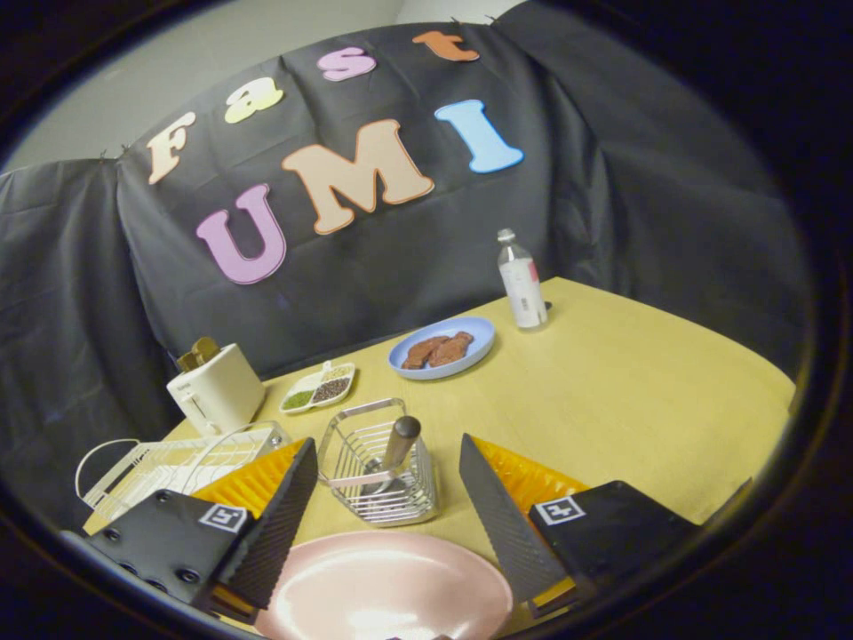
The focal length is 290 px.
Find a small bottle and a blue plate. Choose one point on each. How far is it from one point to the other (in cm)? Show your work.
Small bottle: at (515, 263), depth ≈ 43.3 cm
Blue plate: at (476, 325), depth ≈ 54.7 cm
Difference in the image plane ≈ 12.0 cm
Depth difference = 54.7 - 43.3 = 11.4 cm
Total distance = sqrt(difference in the image plane^2 + depth difference^2) = sqrt(12.0^2 + 11.4^2) = 16.6 cm
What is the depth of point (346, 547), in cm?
18.0
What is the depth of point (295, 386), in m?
0.610
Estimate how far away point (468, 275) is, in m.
0.769
